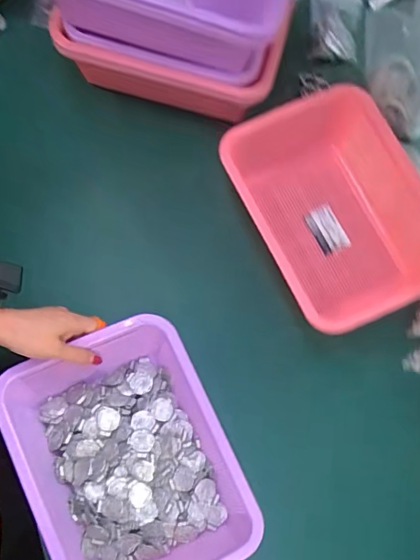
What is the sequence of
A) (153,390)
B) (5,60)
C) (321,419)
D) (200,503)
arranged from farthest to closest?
1. (5,60)
2. (321,419)
3. (153,390)
4. (200,503)

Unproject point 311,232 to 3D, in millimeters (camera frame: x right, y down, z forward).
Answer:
(150, -61, 693)

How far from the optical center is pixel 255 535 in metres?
0.448

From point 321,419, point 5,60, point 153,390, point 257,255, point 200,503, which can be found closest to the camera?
point 200,503

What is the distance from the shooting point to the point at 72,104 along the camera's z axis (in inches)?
30.83

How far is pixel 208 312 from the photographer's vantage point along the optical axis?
0.769 metres

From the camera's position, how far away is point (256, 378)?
71.0 cm

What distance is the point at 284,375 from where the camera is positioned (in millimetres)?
689

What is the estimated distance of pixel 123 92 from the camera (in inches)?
29.27

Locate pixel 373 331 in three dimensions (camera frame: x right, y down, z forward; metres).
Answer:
(0.233, 0.078, 0.632)

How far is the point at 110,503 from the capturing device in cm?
48.1

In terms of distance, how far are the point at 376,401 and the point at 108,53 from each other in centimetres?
59.2

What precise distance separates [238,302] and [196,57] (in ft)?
1.108

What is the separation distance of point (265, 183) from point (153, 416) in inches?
15.00

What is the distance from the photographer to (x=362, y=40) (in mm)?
806

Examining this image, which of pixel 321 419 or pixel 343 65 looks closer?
pixel 321 419

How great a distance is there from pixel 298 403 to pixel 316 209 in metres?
0.293

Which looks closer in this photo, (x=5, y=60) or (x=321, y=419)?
(x=321, y=419)

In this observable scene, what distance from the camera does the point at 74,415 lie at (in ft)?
1.764

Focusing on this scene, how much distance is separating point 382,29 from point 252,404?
60.7cm

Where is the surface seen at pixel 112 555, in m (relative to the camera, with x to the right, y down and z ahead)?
(-0.121, 0.336, 0.483)

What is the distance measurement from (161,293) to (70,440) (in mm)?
342

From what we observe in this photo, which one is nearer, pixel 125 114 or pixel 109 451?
pixel 109 451
